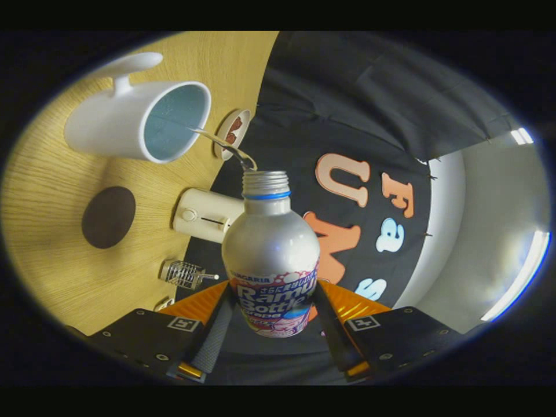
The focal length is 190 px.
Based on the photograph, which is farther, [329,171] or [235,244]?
[329,171]

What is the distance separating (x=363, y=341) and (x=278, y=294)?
0.06 metres

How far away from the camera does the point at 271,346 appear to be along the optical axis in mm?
659

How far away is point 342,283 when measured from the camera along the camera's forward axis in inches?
29.21

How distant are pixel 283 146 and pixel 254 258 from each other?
2.437ft

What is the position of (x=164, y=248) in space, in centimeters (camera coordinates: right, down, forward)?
(-25.9, 10.2, 36.9)

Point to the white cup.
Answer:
(136, 121)

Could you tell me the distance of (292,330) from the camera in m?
0.13

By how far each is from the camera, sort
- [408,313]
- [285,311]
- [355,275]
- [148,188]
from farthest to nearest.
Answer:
1. [355,275]
2. [148,188]
3. [285,311]
4. [408,313]

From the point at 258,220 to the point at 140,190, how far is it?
9.45 inches

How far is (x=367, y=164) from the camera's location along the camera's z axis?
2.673 feet

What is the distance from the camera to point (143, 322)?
5.8 centimetres

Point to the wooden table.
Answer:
(50,191)

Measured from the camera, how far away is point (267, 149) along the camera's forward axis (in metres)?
0.75

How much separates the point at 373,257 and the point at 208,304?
86.1cm

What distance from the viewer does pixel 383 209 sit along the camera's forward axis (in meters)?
0.81

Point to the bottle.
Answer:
[270, 255]

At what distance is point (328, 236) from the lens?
2.479ft

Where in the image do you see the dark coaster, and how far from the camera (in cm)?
(108, 217), 17.1 cm

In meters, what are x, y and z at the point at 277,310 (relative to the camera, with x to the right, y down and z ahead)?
(0.001, 0.079, 0.112)

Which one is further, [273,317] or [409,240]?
[409,240]
